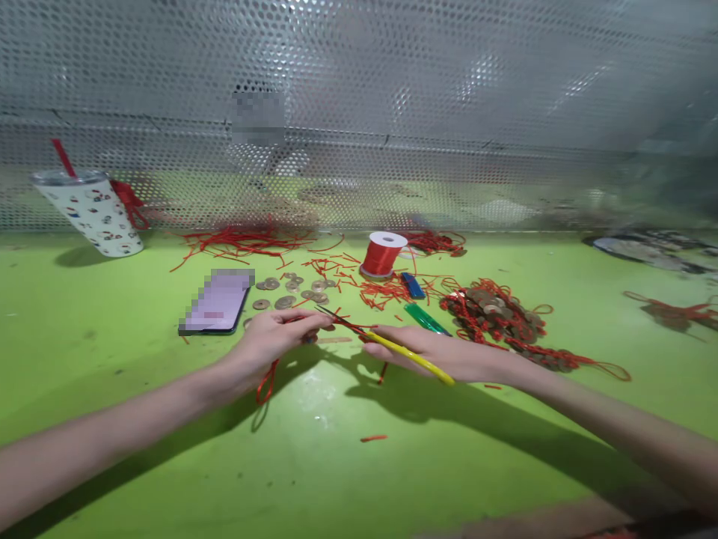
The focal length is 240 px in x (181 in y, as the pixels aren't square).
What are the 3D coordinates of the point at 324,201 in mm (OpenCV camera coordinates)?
(-118, -308, 798)

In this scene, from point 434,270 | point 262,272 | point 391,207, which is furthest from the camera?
point 391,207

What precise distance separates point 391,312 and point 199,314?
292 mm

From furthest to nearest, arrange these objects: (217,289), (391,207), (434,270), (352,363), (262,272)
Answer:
1. (391,207)
2. (434,270)
3. (262,272)
4. (217,289)
5. (352,363)

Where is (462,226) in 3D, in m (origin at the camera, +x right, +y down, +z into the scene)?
(0.308, -0.173, 0.777)

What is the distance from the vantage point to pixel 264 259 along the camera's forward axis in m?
0.460

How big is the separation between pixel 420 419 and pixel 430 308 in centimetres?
21.0

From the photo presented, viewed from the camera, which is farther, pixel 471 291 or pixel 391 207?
pixel 391 207

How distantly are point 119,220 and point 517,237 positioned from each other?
979mm

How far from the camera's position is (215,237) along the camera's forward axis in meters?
0.489

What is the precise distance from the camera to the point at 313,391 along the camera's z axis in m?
0.263

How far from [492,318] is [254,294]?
375 mm

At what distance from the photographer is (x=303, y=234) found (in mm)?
582

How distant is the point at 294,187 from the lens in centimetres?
71.8

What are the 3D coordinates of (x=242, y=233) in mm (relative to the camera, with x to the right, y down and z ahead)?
(-278, -115, 527)

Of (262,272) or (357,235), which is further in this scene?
(357,235)

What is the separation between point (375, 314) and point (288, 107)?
0.595m

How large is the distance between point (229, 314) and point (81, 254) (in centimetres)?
36.5

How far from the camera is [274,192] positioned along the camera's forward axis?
62.9 cm

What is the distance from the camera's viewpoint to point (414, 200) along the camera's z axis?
97.3 centimetres

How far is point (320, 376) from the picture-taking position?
0.278 metres

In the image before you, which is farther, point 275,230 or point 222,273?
point 275,230

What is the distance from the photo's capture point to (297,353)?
0.978 ft
